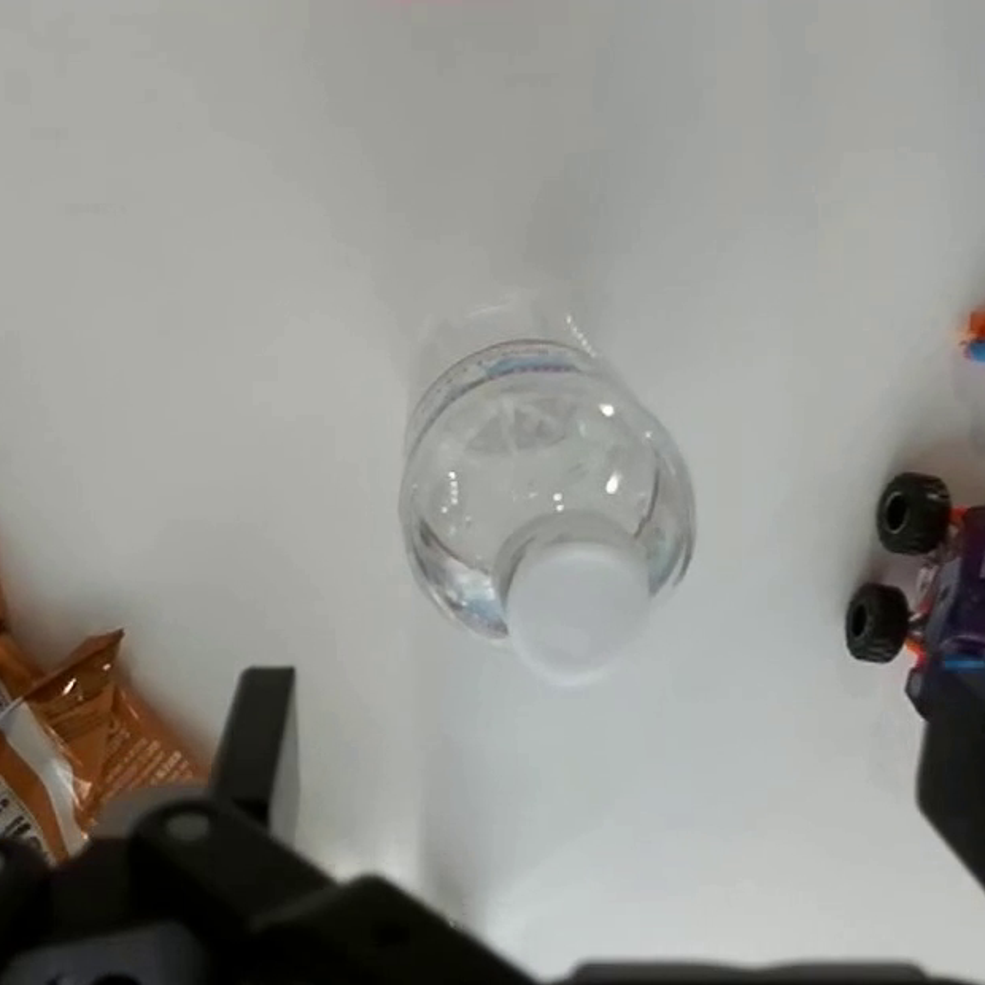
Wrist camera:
### which one closer to camera, the small white cap seen at column 580, row 593 or the purple toy truck seen at column 982, row 545?
The small white cap.

### Check whether the small white cap seen at column 580, row 593 measures more than 5 cm from side to side. True or false?
False.

### Checking: how far is the small white cap seen at column 580, row 593 from the purple toy truck seen at column 982, row 545? Round it.
22 cm.

